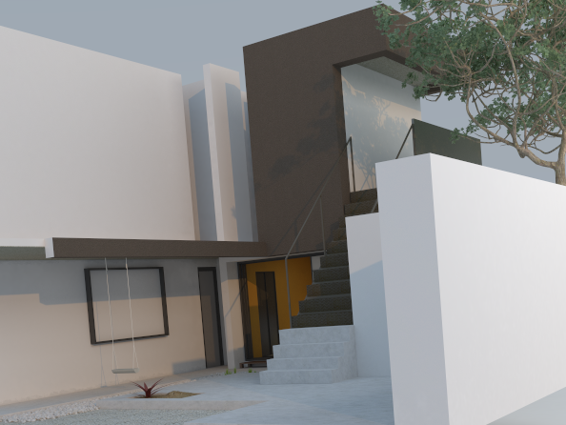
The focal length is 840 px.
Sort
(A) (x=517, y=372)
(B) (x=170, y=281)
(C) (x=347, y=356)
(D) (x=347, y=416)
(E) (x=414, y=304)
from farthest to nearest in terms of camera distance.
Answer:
(B) (x=170, y=281), (C) (x=347, y=356), (A) (x=517, y=372), (D) (x=347, y=416), (E) (x=414, y=304)

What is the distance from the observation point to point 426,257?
23.1 feet

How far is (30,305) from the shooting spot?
42.3 feet

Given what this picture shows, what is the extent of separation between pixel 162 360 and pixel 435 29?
24.2 ft

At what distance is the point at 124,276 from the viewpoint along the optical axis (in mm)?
14773

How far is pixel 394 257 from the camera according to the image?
7192 mm

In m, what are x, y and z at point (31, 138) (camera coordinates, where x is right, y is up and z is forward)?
(-3.99, 1.18, 13.46)

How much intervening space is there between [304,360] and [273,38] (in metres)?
6.29

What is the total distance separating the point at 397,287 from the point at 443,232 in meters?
0.58

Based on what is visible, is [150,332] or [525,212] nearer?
[525,212]

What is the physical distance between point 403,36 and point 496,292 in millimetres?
7606

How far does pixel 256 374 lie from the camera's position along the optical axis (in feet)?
44.4

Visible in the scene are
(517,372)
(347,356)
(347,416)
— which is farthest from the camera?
(347,356)

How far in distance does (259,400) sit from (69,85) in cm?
712

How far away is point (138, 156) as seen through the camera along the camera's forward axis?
1560 centimetres

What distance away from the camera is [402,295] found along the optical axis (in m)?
7.13

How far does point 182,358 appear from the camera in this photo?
52.0 ft

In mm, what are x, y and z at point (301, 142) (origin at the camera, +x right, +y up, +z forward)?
(309, 1184, 14934)

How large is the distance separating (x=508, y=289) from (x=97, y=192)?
8.23 meters

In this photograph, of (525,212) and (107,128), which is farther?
(107,128)

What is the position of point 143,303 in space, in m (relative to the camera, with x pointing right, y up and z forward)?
(-2.53, -1.63, 15.09)

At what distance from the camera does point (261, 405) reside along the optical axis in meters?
9.27
